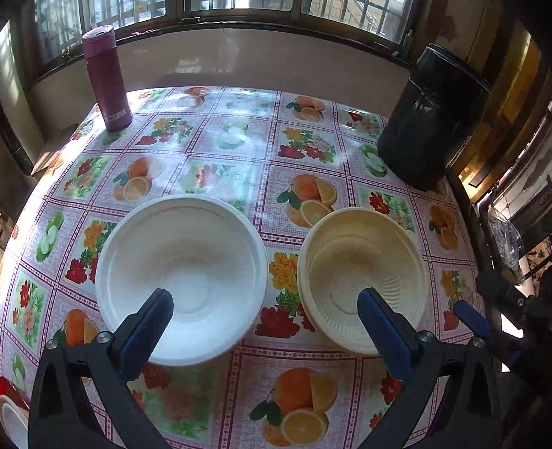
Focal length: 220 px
By my estimate, the spot at (269, 402) is 151mm from the camera.
By my estimate, the spot at (89, 267) is 187mm from the camera.
By my estimate, the spot at (238, 95) is 405mm from the camera.
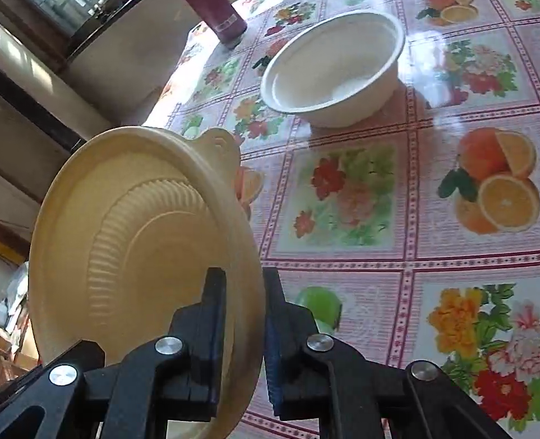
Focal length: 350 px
By my estimate, the spot at (109, 14) is 1407mm from the camera.
By my estimate, the spot at (447, 104) is 258mm from the camera.
By my estimate, the spot at (261, 141) is 370mm from the camera.
